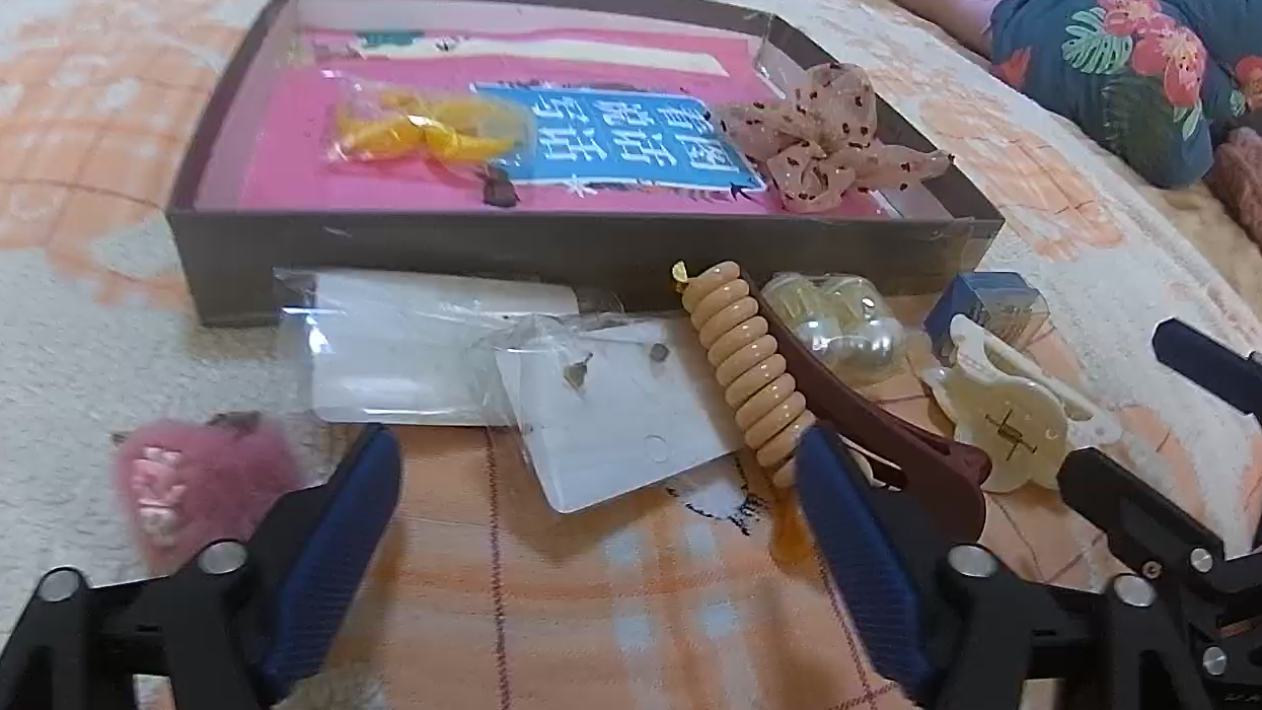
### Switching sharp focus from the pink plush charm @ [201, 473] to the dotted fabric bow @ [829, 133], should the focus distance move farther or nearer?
Farther.

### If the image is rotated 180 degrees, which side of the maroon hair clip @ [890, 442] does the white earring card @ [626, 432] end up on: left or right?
Right.

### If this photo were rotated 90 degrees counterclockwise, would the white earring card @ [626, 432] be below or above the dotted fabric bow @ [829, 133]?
Below.

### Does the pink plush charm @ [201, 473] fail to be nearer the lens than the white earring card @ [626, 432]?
No.

